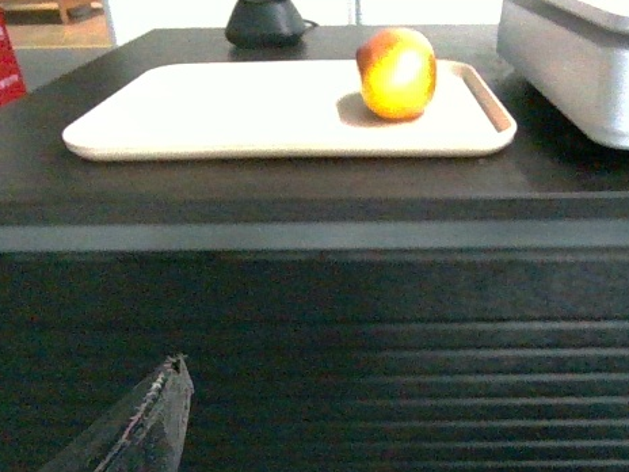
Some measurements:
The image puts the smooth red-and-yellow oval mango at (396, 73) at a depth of 38.9 cm.
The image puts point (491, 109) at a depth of 41.6 cm.
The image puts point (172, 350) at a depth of 36.3 cm.
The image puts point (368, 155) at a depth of 35.8 cm.
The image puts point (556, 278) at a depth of 31.8 cm.
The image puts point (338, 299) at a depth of 33.7 cm.
